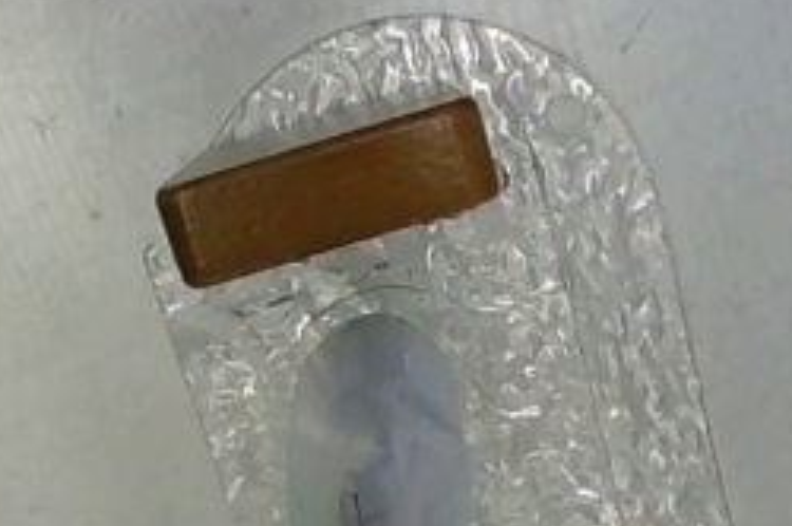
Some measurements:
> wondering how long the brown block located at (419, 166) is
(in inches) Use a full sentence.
The length of the brown block located at (419, 166) is about 2.3 inches.
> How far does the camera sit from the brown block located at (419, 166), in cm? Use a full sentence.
Seen from the camera, the brown block located at (419, 166) lies at a depth of 21.7 centimeters.
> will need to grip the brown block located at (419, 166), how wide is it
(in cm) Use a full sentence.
To grasp the brown block located at (419, 166), the gripper must open about 1.9 centimeters.
